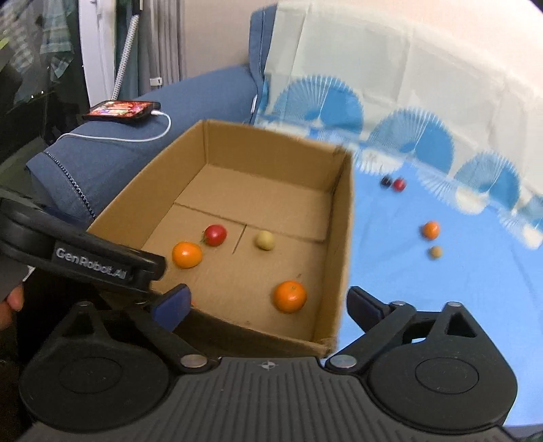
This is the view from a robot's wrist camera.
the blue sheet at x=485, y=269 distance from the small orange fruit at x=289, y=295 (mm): 467
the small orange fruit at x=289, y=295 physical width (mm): 40
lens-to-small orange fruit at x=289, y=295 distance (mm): 292
